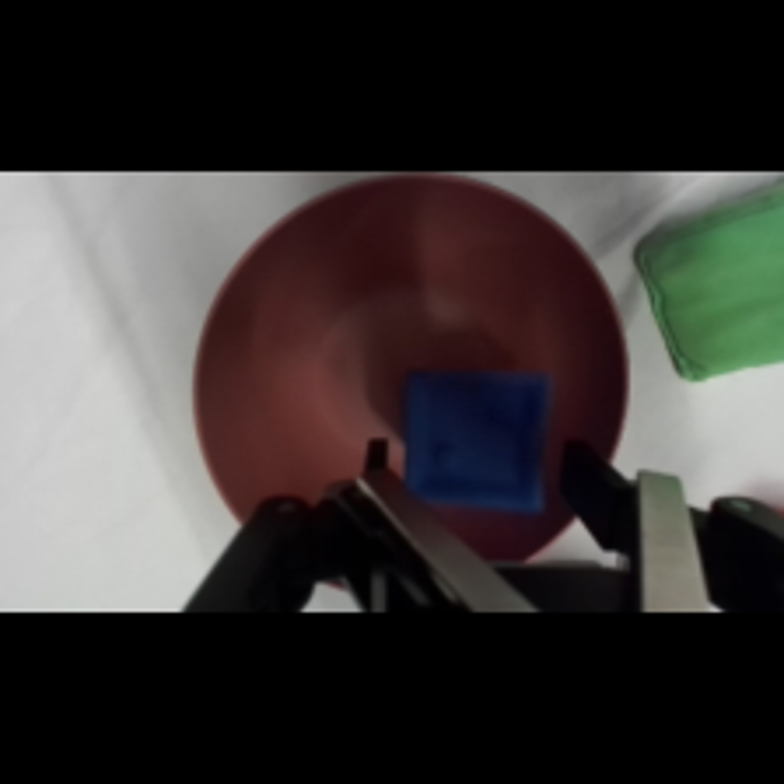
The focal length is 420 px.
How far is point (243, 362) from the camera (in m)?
0.18
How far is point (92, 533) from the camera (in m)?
0.24
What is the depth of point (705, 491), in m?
0.25
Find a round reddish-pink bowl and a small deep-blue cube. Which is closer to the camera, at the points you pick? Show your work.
Round reddish-pink bowl: pixel (299, 376), depth: about 21.3 cm
Small deep-blue cube: pixel (477, 439), depth: about 18.1 cm
Compare the depths: 18.1 < 21.3
Answer: small deep-blue cube
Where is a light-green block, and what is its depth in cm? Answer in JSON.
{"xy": [722, 299], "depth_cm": 20.3}
